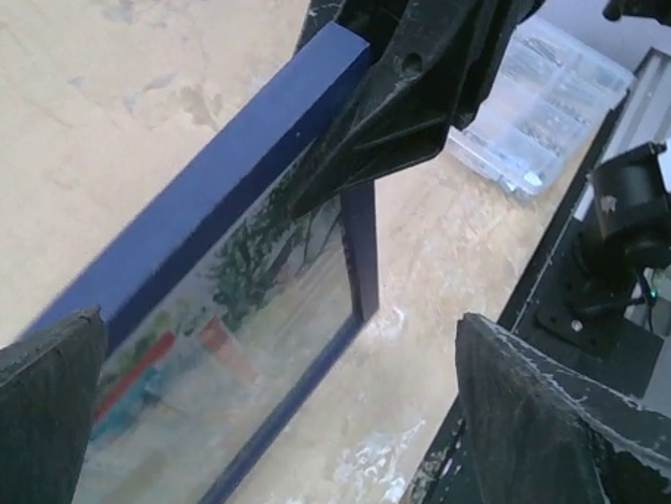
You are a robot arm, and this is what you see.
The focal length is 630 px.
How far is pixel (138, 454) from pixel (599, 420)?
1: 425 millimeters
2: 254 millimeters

2

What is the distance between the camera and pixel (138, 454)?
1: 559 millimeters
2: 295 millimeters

2

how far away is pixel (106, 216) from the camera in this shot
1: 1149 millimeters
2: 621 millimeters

2

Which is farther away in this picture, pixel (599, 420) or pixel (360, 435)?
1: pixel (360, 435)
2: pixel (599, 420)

1

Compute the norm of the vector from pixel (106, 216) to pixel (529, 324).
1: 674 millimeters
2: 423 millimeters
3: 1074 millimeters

2

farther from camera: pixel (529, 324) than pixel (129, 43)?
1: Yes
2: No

2

